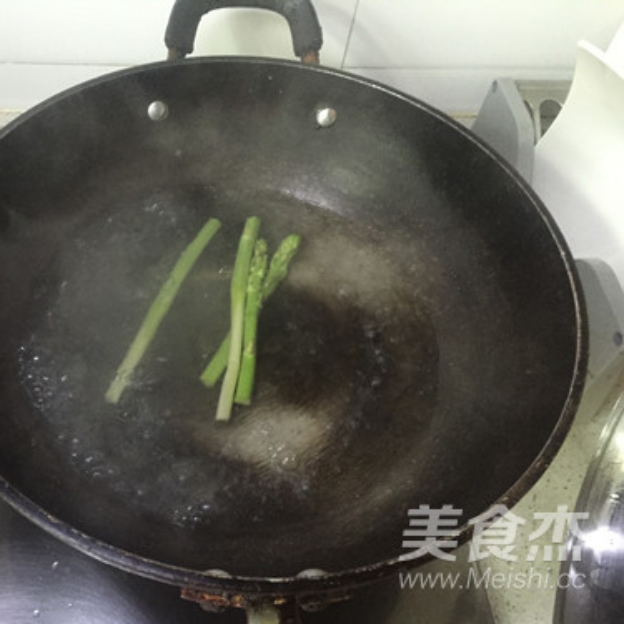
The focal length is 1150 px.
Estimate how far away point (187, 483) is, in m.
0.595
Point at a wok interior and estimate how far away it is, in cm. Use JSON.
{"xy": [340, 336], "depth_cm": 64.7}
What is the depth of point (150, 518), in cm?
58.1
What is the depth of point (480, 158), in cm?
62.5
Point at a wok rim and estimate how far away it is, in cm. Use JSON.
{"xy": [203, 576], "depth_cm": 49.9}
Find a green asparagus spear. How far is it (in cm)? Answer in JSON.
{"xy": [237, 316], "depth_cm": 64.7}
